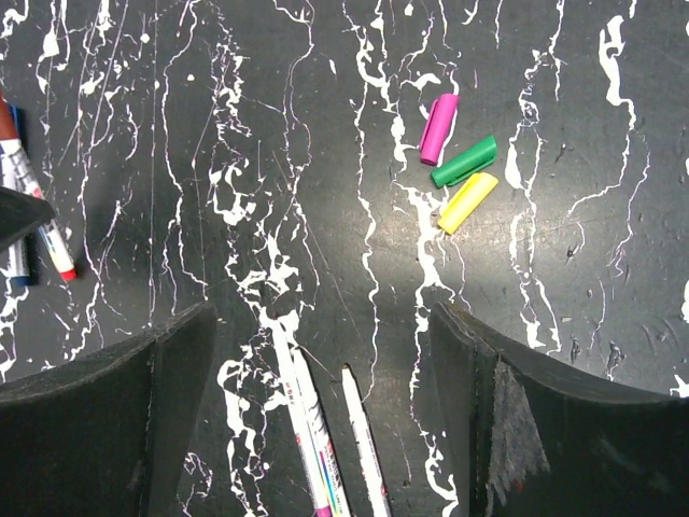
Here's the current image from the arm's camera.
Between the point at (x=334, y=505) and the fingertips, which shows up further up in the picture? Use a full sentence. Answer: In the picture, the fingertips appear further up.
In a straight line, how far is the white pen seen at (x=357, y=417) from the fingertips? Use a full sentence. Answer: The white pen seen at (x=357, y=417) lies roughly 14.0 centimeters from the fingertips.
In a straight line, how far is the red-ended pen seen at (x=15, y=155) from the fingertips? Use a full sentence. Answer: The red-ended pen seen at (x=15, y=155) lies roughly 30.5 centimeters from the fingertips.
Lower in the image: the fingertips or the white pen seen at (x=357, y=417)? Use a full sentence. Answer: In the image, the white pen seen at (x=357, y=417) appears lower than the fingertips.
